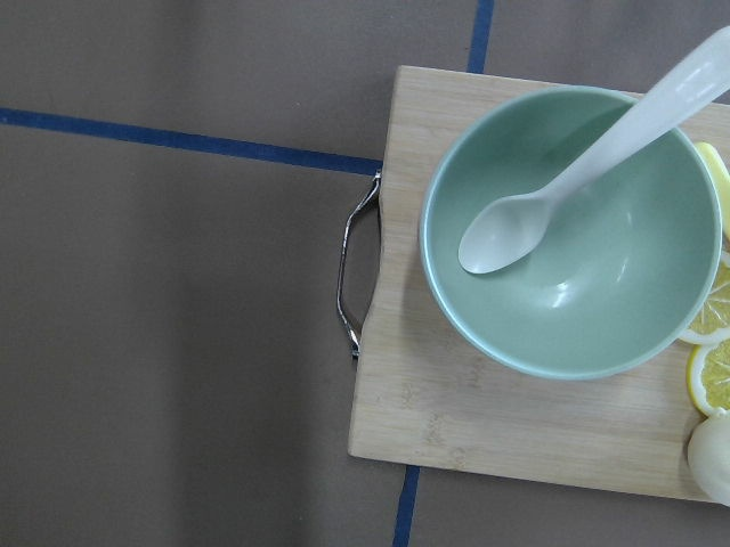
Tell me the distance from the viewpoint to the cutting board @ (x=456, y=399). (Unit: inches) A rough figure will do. 13 in.
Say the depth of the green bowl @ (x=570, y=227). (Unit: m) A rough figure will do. 0.29 m.
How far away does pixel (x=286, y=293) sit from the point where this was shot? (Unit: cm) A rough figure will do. 34 cm.
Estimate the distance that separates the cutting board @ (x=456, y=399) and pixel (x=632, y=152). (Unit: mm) 169 mm.
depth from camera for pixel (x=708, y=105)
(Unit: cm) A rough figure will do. 31 cm.
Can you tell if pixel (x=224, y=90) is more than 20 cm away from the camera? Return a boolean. True
